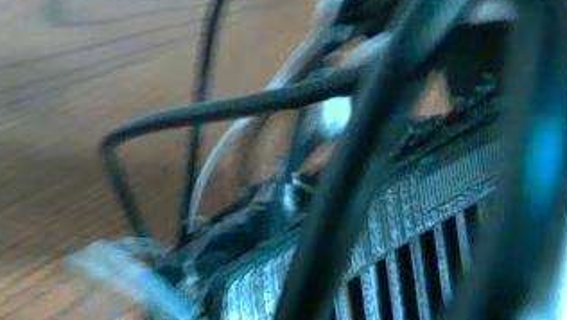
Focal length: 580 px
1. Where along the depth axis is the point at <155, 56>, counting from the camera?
Roughly 0.514 m from the viewpoint.
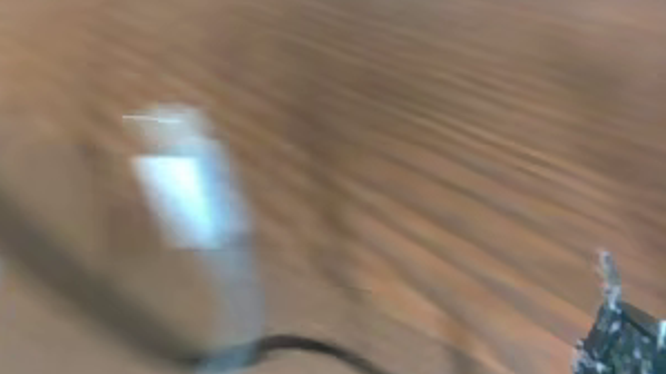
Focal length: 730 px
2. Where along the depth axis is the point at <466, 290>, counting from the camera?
Roughly 0.307 m from the viewpoint.
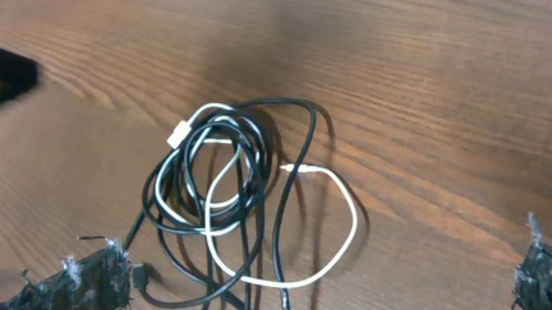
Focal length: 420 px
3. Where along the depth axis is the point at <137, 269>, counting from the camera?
Roughly 0.380 m from the viewpoint.
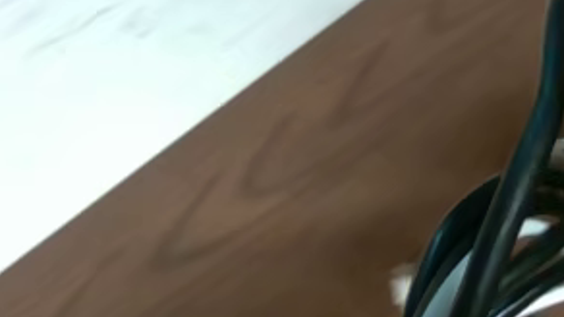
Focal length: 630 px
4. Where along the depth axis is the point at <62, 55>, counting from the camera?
Roughly 0.519 m from the viewpoint.
